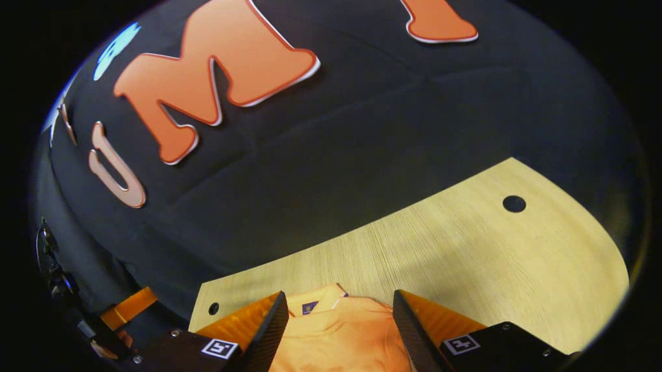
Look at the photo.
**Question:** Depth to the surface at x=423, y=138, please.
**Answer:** 36.4cm.

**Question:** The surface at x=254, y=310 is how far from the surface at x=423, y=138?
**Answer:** 39.4cm.

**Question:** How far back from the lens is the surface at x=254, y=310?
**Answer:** 10.3cm.

